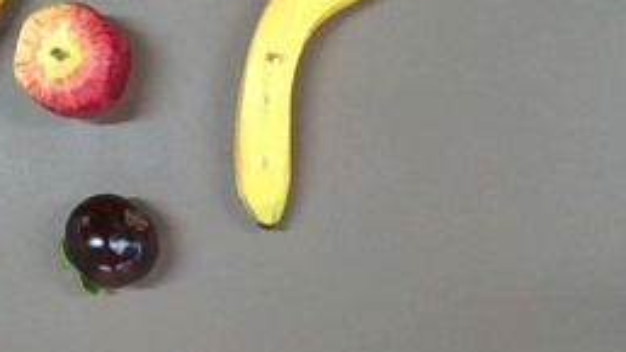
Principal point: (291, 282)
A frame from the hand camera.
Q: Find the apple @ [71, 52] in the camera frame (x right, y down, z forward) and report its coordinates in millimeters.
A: (-132, -138, 564)
